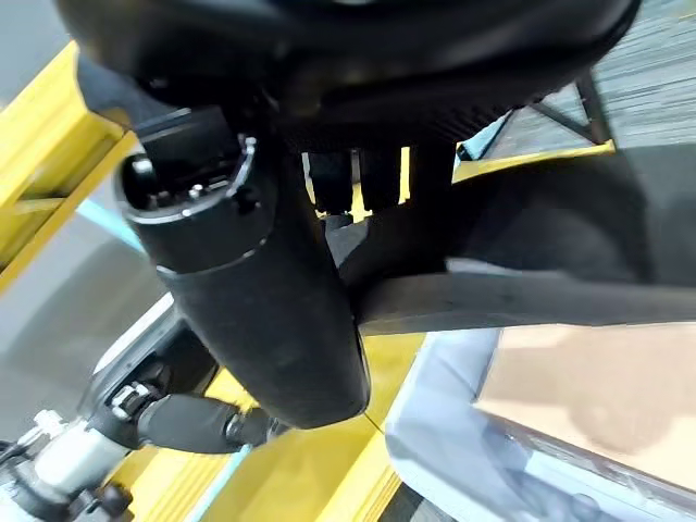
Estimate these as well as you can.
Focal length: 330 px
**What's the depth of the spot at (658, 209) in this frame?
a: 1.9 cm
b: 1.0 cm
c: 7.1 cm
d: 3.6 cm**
c

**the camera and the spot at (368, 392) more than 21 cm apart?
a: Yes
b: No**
b

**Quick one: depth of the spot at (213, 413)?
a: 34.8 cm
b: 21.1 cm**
b

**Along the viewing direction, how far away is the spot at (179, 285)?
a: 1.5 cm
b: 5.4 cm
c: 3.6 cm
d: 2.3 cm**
b

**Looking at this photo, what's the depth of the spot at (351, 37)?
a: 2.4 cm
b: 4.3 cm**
b

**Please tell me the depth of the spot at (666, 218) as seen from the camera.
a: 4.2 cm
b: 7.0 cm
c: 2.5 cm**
b

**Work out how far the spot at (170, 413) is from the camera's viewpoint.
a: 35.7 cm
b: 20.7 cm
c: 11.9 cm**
b

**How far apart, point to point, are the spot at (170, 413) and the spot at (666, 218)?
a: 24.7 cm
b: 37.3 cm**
a

